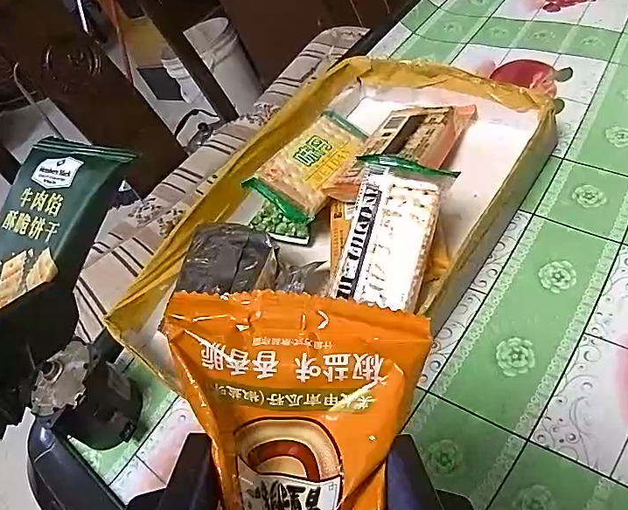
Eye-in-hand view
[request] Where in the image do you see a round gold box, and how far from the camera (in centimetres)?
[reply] No round gold box visible.
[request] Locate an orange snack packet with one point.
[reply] (296, 432)
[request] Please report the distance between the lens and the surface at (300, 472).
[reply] About 10.7 cm.
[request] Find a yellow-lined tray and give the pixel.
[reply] (529, 148)
